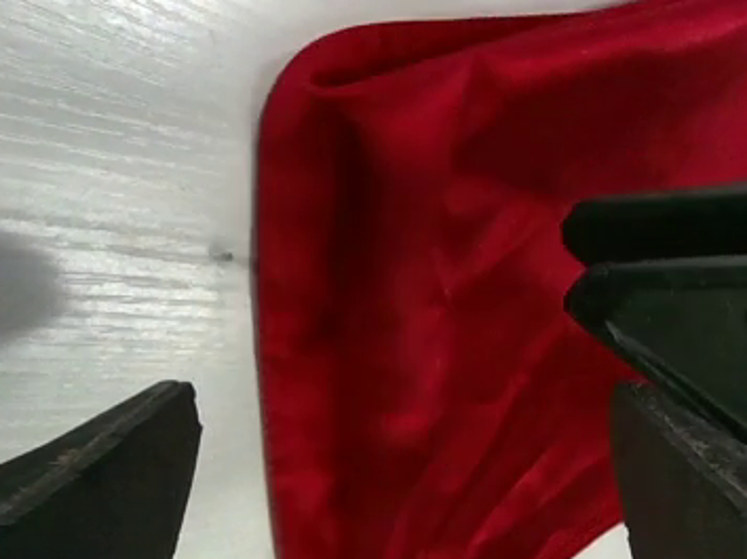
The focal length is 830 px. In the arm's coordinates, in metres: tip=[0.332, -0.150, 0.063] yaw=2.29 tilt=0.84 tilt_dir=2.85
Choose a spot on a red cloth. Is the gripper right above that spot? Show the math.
Red cloth: at (435, 395)
Going straight down, the gripper lands at: (239, 297)
Error right in the picture ≈ 0.060 m
Error up in the picture ≈ -0.054 m
Picture right, in the arm's axes = (cos(yaw), sin(yaw)) = (cos(2.29), sin(2.29)) = (-0.659, 0.752)
Picture up, in the arm's axes = (-sin(yaw), cos(yaw)) = (-0.752, -0.659)
Move = error right * picture right + error up * picture up = 0.060 * (-0.659, 0.752) + (-0.054) * (-0.752, -0.659) = (0.001, 0.081) m
Goal = tip + move = (0.332, -0.150) + (0.001, 0.081) = (0.333, -0.069) m
Length of the move = sqrt(0.001^2 + 0.081^2) = 0.081 m
Lined up (within 0.02 m)? 0.081 >= 0.02, so no
